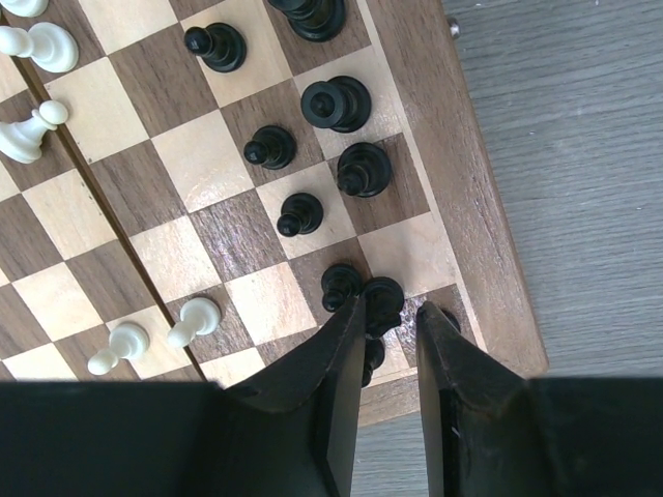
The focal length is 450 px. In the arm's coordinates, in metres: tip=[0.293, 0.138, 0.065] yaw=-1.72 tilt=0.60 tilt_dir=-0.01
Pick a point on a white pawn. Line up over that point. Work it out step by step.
White pawn: pixel (16, 137)
Where the gripper would land: (393, 284)
Error right in the image ≈ -0.133 m
Error up in the image ≈ 0.055 m
Image right, in the arm's axes = (cos(yaw), sin(yaw)) = (cos(-1.72), sin(-1.72)) = (-0.149, -0.989)
Image up, in the arm's axes = (-sin(yaw), cos(yaw)) = (0.989, -0.149)
Move = error right × image right + error up × image up = -0.133 × (-0.149, -0.989) + 0.055 × (0.989, -0.149) = (0.074, 0.123) m
Goal = tip + move = (0.293, 0.138) + (0.074, 0.123) = (0.367, 0.261) m
Length of the move = √(0.074² + 0.123²) = 0.144 m
Lined up to begin with (within 0.02 m)? 0.144 ≥ 0.02, so no
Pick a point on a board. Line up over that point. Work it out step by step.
Board: pixel (165, 118)
Where the gripper would land: (393, 284)
Error right in the image ≈ -0.085 m
Error up in the image ≈ 0.061 m
Image right, in the arm's axes = (cos(yaw), sin(yaw)) = (cos(-1.72), sin(-1.72)) = (-0.149, -0.989)
Image up, in the arm's axes = (-sin(yaw), cos(yaw)) = (0.989, -0.149)
Move = error right × image right + error up × image up = -0.085 × (-0.149, -0.989) + 0.061 × (0.989, -0.149) = (0.073, 0.075) m
Goal = tip + move = (0.293, 0.138) + (0.073, 0.075) = (0.366, 0.213) m
Length of the move = √(0.073² + 0.075²) = 0.105 m
Lined up to begin with (within 0.02 m)? 0.105 ≥ 0.02, so no
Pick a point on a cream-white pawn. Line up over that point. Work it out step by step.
Cream-white pawn: pixel (128, 337)
Where the gripper would land: (393, 284)
Error right in the image ≈ -0.112 m
Error up in the image ≈ -0.027 m
Image right, in the arm's axes = (cos(yaw), sin(yaw)) = (cos(-1.72), sin(-1.72)) = (-0.149, -0.989)
Image up, in the arm's axes = (-sin(yaw), cos(yaw)) = (0.989, -0.149)
Move = error right × image right + error up × image up = -0.112 × (-0.149, -0.989) + (-0.027) × (0.989, -0.149) = (-0.010, 0.115) m
Goal = tip + move = (0.293, 0.138) + (-0.010, 0.115) = (0.283, 0.253) m
Length of the move = √((-0.010)² + 0.115²) = 0.115 m
Lined up to begin with (within 0.02 m)? 0.115 ≥ 0.02, so no
